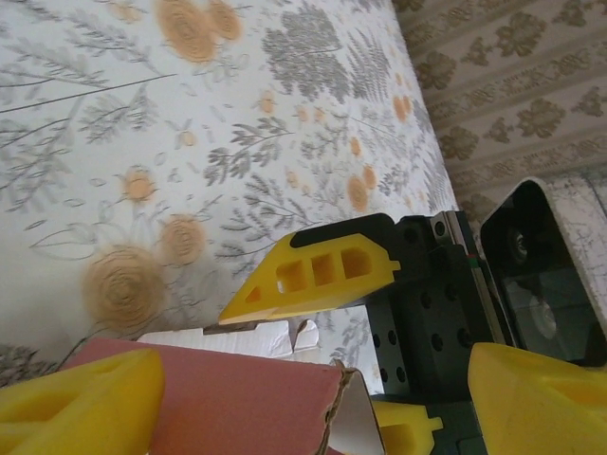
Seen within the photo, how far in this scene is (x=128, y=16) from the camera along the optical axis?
0.211 metres

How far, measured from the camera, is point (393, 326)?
0.532 feet

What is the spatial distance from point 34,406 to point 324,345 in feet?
0.809

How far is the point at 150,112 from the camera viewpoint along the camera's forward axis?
0.692 feet

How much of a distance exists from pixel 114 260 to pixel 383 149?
363mm

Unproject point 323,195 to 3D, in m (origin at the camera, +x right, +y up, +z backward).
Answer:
(0.016, 0.030, -0.339)

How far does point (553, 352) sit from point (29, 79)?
224mm

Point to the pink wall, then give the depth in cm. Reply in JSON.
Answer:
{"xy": [219, 403], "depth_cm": 9.3}

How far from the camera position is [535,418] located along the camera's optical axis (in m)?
0.067

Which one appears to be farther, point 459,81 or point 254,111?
point 459,81

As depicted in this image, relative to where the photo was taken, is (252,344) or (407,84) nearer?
(252,344)

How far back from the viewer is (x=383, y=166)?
1.500ft

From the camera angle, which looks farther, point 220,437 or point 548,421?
point 220,437

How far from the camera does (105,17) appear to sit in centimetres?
20.0

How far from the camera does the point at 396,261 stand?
5.13 inches

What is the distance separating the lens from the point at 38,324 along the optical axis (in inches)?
5.97

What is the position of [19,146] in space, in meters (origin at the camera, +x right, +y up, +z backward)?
(-0.124, 0.035, -0.157)

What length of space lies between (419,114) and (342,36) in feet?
0.767
